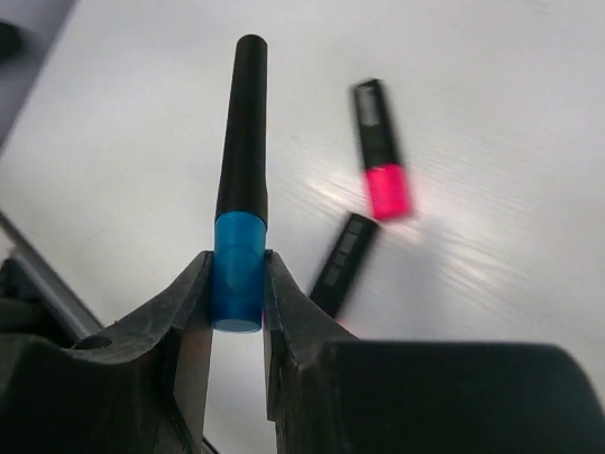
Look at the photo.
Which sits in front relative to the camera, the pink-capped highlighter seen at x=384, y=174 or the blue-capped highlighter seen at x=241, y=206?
The blue-capped highlighter
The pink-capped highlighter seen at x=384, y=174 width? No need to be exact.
Approx. 0.02 metres
